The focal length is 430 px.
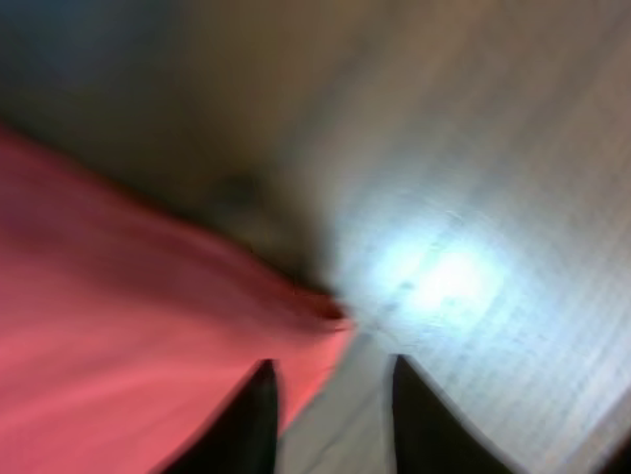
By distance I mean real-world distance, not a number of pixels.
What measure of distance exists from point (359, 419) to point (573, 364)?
0.076 m

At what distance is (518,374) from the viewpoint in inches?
5.57

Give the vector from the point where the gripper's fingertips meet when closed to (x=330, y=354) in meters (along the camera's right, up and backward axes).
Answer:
(0.001, -0.001, -0.034)

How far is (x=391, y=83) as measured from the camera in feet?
0.344

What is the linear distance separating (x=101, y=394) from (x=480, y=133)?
0.129m

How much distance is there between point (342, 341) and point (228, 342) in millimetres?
34

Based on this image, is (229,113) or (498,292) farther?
(498,292)

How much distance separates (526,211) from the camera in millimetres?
121

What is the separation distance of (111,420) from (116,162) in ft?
0.257

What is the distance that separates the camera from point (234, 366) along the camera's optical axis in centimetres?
12.6

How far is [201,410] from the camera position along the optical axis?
132mm

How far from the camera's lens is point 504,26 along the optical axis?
10.3 centimetres

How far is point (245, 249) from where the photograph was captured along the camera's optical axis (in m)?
0.116

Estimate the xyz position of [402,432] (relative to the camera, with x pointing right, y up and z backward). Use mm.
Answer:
(15, -33, -72)

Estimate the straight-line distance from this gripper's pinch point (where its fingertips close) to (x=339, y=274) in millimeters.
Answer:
36

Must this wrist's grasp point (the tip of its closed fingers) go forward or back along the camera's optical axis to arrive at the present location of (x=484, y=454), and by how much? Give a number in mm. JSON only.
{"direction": "back", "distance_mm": 38}

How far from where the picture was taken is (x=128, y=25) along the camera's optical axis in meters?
0.095

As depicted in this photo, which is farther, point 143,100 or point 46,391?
point 46,391

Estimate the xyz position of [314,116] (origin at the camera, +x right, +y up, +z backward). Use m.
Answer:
(0.000, 0.030, -0.106)

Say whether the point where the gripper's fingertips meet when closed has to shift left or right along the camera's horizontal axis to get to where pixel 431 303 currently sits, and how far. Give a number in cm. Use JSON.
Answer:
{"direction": "right", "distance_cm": 3.2}

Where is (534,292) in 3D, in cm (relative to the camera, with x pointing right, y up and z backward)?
(6.9, -1.8, -13.1)

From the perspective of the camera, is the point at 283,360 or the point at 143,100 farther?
the point at 283,360

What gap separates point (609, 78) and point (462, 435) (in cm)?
10.3

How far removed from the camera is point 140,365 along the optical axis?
0.122m

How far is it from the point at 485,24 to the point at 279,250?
0.078m
